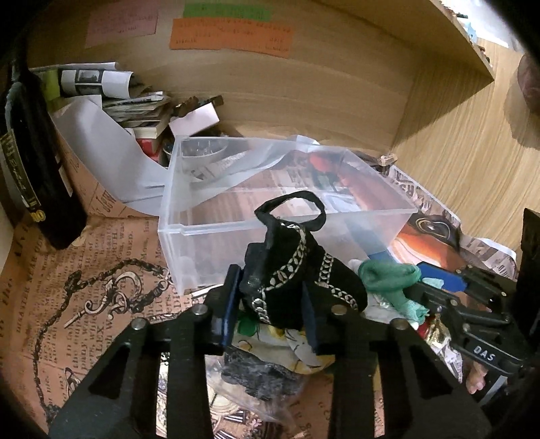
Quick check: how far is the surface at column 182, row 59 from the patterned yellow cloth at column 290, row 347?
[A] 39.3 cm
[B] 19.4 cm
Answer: A
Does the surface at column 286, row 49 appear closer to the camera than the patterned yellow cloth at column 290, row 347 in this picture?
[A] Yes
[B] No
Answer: B
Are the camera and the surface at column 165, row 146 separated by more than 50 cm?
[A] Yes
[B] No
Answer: B
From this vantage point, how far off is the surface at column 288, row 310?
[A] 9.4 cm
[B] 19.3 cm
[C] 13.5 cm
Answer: A
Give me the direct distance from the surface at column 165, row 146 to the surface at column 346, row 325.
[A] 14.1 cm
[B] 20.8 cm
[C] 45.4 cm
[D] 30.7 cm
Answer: D
